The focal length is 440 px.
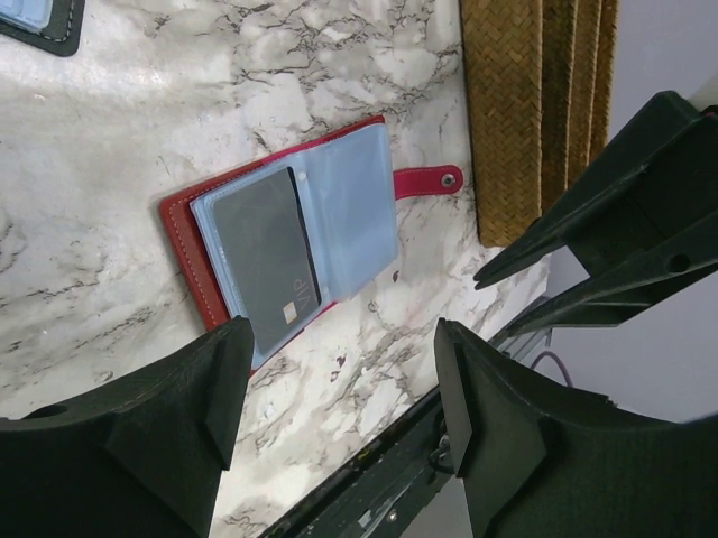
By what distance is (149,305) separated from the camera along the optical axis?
18.9 cm

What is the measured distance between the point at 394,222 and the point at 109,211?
0.18 m

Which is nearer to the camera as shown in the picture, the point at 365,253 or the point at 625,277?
the point at 625,277

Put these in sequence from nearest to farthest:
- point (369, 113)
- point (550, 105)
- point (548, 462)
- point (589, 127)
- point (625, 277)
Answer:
point (548, 462), point (625, 277), point (369, 113), point (550, 105), point (589, 127)

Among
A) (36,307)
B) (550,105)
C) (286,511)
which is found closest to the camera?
(36,307)

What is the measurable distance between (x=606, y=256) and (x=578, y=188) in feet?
0.17

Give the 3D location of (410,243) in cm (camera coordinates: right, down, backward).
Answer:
(3.7, -2.4, -34.9)

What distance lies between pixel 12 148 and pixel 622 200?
0.879ft

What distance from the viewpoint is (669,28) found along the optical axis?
571mm

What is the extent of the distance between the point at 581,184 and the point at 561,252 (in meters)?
0.54

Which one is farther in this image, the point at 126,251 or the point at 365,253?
the point at 365,253

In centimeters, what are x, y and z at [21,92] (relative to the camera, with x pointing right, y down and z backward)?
(-10.9, -5.8, -13.9)

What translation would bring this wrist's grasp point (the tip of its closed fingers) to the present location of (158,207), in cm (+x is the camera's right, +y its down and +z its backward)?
(-7.9, -4.7, -3.4)

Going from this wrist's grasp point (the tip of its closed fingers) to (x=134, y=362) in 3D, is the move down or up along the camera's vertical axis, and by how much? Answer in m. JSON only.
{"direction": "down", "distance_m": 0.019}

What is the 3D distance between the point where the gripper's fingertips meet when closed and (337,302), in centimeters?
12.8

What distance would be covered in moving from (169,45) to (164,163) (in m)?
0.05

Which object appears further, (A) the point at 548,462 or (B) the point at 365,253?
(B) the point at 365,253

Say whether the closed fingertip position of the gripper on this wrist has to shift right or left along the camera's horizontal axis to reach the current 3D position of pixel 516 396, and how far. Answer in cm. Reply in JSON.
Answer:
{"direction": "right", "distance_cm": 3.5}

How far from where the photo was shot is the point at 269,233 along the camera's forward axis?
0.22 metres

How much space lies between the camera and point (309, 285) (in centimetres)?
25.4

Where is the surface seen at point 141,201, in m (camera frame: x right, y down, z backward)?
(-0.089, -0.030, -0.177)

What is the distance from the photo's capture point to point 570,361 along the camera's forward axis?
2.526 feet

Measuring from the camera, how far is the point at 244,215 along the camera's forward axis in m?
0.20

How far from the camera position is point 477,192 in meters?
0.42

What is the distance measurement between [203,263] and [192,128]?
5.9cm

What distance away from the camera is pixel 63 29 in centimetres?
14.1

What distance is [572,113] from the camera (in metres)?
0.48
